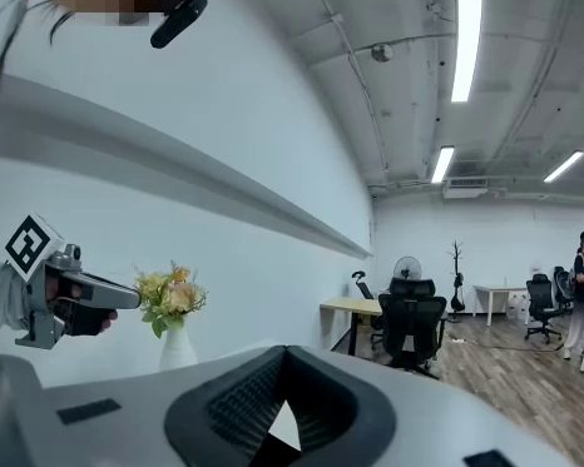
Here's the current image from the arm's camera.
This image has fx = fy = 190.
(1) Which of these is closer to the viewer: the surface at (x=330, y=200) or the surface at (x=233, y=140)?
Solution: the surface at (x=233, y=140)
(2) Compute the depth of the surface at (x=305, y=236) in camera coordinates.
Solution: around 1.56 meters
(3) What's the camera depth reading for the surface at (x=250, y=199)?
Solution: around 1.02 meters
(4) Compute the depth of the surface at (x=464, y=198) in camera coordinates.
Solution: around 3.26 meters
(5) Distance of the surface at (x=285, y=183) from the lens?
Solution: around 1.06 meters
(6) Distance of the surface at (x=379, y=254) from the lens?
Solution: around 4.11 meters
